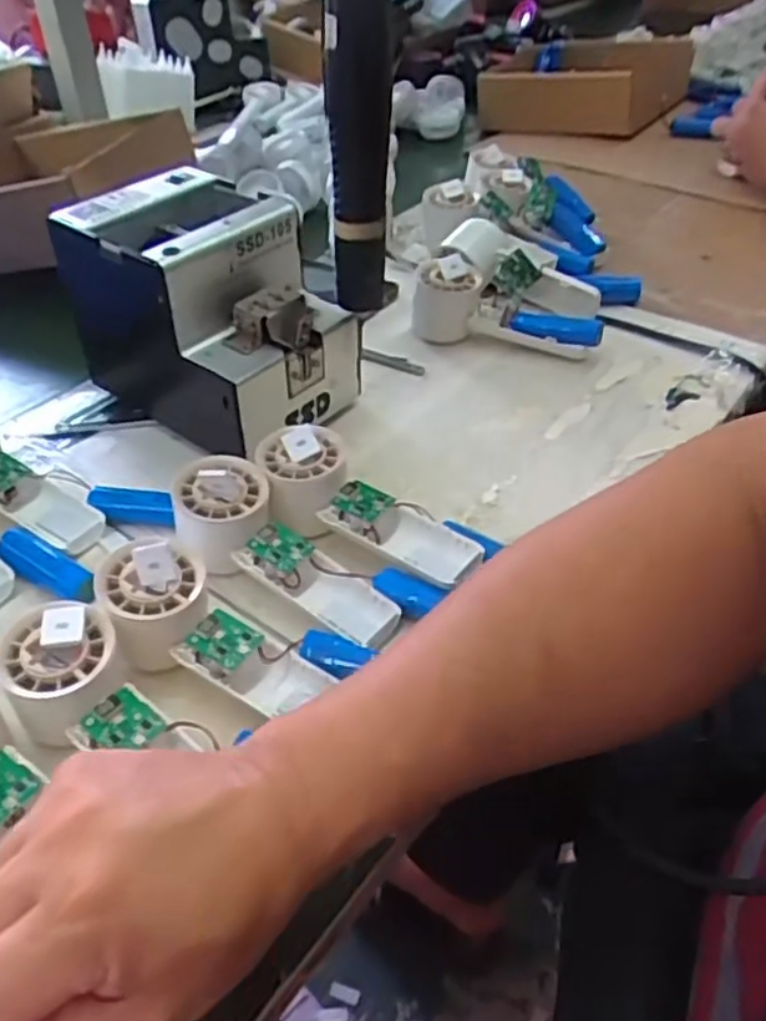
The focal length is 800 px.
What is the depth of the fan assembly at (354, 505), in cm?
50.2
